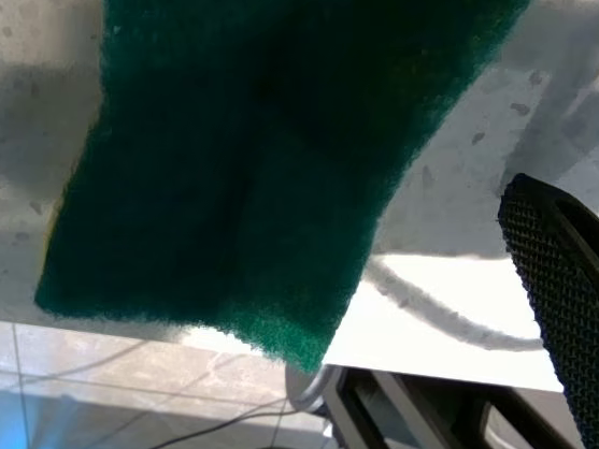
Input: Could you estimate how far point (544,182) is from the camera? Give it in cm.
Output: Approximately 14.1 cm
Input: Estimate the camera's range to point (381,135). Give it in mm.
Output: Approximately 105 mm
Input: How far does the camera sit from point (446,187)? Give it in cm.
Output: Approximately 14.1 cm
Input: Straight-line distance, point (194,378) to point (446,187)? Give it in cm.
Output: Approximately 163.9 cm
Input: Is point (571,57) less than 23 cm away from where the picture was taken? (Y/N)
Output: Y
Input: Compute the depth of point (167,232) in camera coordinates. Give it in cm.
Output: Approximately 11.9 cm
